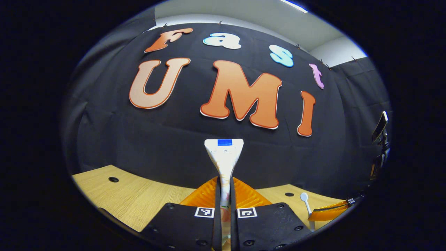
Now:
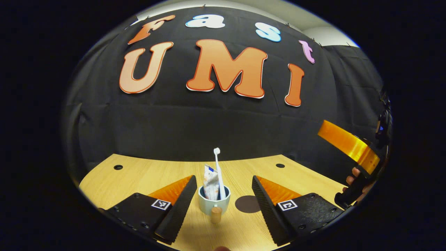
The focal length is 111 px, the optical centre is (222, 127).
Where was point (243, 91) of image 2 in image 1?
[257, 121]
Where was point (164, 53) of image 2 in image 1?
[180, 70]
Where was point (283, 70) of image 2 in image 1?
[296, 98]
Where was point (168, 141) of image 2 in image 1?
[172, 165]
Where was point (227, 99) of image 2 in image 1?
[241, 128]
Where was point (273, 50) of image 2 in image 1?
[287, 76]
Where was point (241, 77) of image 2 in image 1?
[256, 106]
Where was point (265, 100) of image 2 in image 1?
[278, 130]
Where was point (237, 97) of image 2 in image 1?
[252, 127]
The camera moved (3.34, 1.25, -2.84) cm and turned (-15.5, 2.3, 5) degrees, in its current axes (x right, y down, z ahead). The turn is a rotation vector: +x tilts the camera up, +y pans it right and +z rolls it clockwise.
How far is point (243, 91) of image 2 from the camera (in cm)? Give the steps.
Same point in image 1: (257, 121)
Lens distortion: too large to triangulate
Depth by eye ≈ 48.3 cm
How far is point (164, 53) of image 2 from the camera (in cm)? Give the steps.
Same point in image 1: (180, 70)
Lens distortion: too large to triangulate
Depth by eye ≈ 35.9 cm
